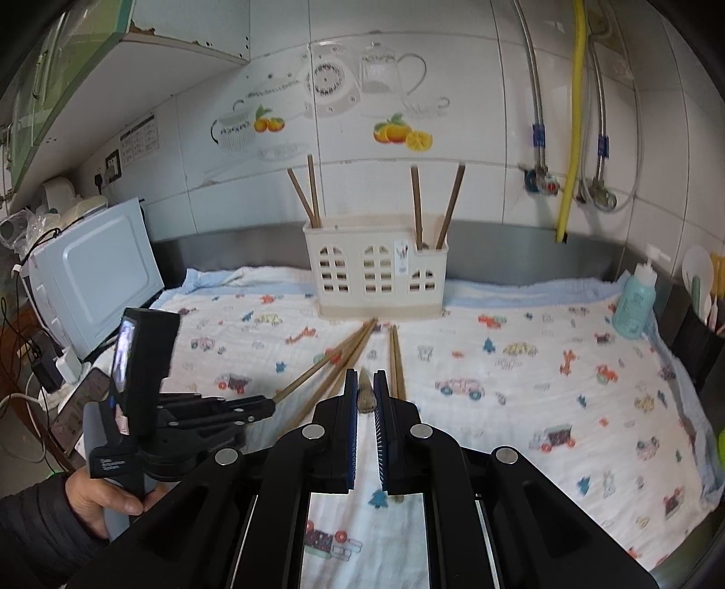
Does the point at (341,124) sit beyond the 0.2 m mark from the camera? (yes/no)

yes

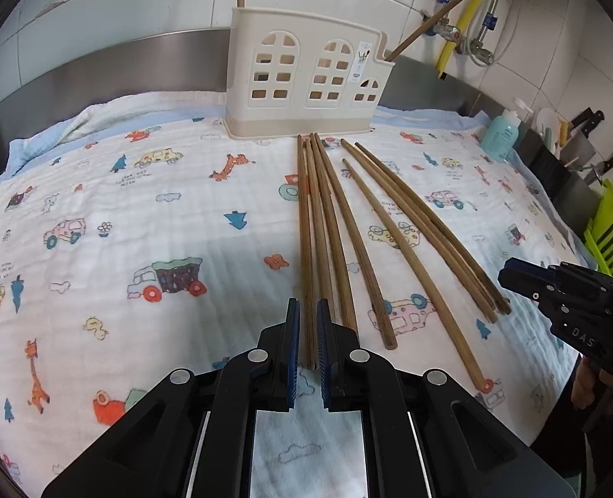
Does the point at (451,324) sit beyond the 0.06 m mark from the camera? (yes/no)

yes

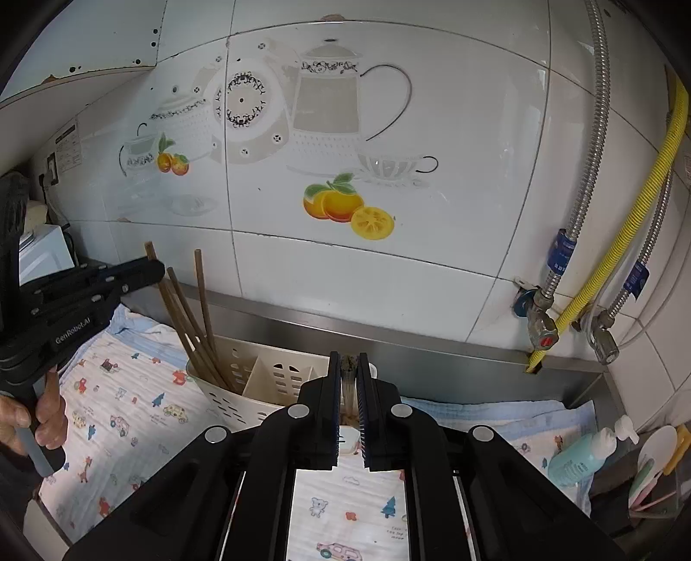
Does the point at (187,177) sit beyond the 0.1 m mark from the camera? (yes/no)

yes

